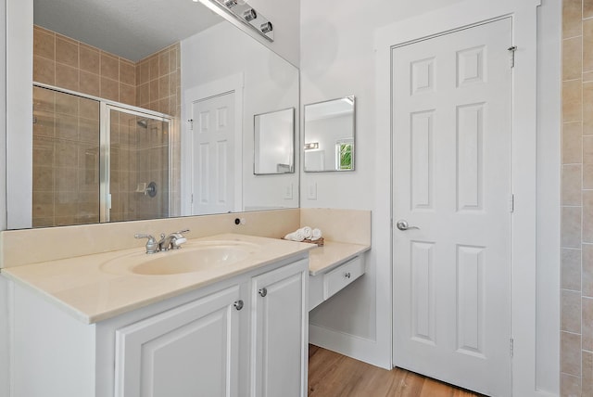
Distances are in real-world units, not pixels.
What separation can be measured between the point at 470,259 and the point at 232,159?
147 cm

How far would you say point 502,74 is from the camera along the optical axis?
1.47 metres

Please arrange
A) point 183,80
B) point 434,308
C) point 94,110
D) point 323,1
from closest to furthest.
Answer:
point 94,110 < point 183,80 < point 434,308 < point 323,1

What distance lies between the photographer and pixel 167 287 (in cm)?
71

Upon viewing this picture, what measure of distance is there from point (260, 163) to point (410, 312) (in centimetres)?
134

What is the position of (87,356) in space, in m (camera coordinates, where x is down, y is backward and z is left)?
(0.33, -0.59, 0.44)

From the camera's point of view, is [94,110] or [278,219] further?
[278,219]

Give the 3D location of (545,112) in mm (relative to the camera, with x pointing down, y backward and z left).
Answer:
(-419, -1382, -1216)

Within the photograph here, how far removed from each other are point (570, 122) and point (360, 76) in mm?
1112

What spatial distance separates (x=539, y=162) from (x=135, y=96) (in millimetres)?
1909

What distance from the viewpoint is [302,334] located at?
1229 mm

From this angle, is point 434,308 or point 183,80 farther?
point 434,308

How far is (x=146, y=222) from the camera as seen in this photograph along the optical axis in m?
1.20

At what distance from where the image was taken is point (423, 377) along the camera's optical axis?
170 centimetres

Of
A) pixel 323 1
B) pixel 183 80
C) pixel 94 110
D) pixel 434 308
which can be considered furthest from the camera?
pixel 323 1

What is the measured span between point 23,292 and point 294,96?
1.84 meters

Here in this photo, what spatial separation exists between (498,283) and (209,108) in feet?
5.92

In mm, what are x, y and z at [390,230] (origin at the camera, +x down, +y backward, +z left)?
(201, -1779, -592)

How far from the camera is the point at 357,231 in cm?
189

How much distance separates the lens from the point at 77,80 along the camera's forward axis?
1015mm

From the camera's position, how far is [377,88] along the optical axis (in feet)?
5.89

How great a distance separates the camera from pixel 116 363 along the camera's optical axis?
60 cm

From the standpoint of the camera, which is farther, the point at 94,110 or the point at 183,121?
the point at 183,121
